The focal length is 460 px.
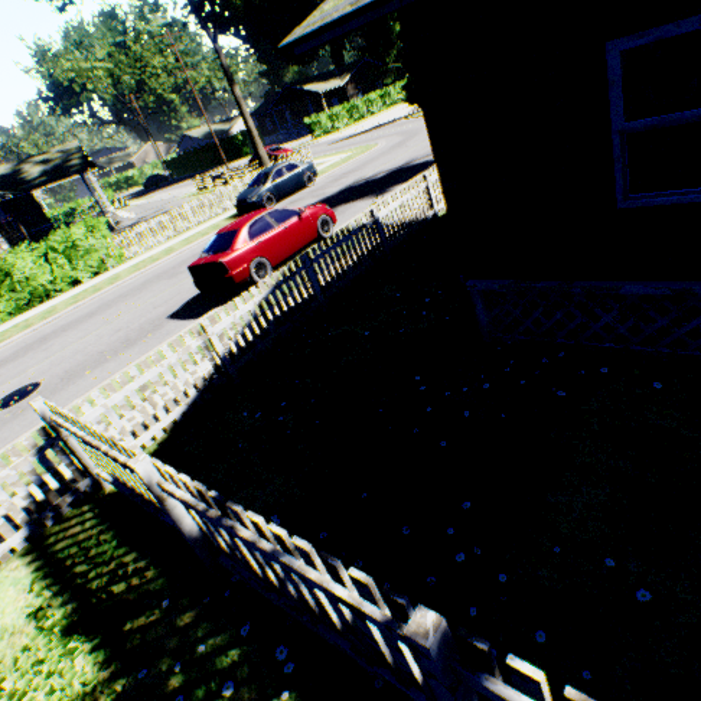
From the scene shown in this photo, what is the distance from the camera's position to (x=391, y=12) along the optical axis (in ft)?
12.5

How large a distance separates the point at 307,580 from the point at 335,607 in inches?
15.1

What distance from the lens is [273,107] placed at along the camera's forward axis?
63.9 meters

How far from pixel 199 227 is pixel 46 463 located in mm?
19560

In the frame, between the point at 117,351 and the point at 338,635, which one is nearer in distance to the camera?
the point at 338,635

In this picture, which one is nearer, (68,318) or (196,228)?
(68,318)

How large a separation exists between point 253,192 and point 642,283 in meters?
20.3

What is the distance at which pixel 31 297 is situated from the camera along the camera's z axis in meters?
20.1

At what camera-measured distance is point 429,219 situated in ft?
41.2

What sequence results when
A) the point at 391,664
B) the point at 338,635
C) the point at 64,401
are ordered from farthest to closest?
the point at 64,401
the point at 338,635
the point at 391,664

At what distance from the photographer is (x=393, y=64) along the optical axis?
63469 millimetres

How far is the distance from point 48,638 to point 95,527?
1.49 metres

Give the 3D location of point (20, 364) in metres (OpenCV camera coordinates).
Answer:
(-9.45, 0.32, 13.98)

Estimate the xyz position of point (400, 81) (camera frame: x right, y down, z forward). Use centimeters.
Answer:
(728, -3912, 6400)

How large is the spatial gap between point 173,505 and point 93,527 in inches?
106

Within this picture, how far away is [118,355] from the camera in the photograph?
468 inches

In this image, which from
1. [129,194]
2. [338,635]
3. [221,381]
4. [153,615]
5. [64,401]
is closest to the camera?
[338,635]

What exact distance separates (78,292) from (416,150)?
1724cm

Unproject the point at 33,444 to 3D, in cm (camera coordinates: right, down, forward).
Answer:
(-418, 122, 649)

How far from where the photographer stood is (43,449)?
6.55 metres

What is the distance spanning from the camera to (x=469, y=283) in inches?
250

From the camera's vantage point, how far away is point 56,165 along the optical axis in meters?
34.5

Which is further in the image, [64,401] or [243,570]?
[64,401]
